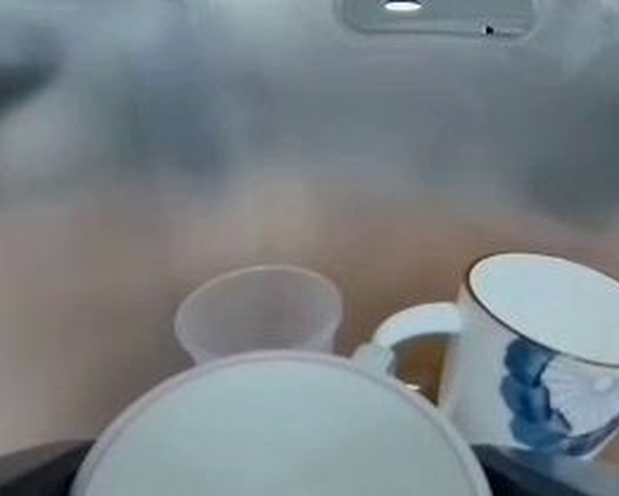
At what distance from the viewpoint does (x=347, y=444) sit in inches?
2.97

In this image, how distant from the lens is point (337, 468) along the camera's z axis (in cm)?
7.4

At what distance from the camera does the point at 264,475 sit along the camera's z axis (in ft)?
0.246

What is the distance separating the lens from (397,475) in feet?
0.228

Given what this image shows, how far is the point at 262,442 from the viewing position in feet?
0.253

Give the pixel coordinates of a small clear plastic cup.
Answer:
(259,314)

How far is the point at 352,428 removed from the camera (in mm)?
76
